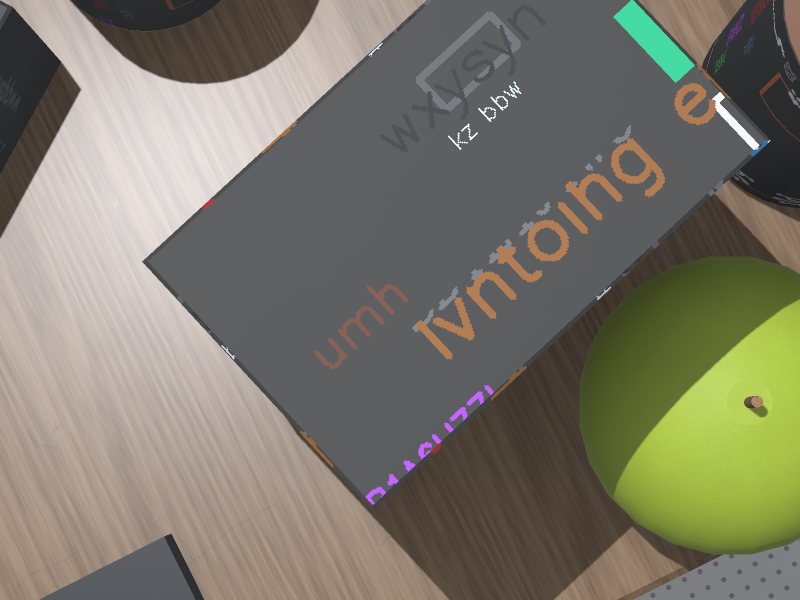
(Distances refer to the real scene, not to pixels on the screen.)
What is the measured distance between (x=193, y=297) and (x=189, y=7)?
0.159 meters

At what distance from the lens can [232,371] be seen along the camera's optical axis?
54.7cm

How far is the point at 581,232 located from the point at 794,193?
143mm

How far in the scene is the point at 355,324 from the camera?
39.1 centimetres

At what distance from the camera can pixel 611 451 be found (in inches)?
19.59

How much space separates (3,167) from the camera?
21.61 inches

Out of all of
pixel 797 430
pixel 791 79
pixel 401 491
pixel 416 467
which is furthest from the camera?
pixel 401 491

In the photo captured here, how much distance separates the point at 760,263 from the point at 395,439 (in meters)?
0.146

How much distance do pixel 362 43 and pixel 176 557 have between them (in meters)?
0.136

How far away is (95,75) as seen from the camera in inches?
21.71

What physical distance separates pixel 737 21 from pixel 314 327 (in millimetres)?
149

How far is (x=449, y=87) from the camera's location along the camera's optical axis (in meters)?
0.393

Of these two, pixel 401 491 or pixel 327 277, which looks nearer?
pixel 327 277

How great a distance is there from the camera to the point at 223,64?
552 mm

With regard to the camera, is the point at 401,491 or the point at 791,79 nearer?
the point at 791,79

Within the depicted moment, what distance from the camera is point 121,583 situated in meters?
0.526

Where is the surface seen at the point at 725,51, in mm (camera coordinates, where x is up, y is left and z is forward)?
(56, -74, 499)

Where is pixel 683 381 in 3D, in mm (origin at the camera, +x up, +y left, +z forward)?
(-18, -62, 485)

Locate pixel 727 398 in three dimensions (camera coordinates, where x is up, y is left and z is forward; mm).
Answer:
(-22, -72, 482)

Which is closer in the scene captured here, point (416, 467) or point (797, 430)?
point (416, 467)

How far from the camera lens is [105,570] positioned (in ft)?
1.726

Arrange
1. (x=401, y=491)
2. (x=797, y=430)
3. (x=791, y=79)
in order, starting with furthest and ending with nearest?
(x=401, y=491)
(x=797, y=430)
(x=791, y=79)

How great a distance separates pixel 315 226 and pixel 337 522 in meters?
0.167
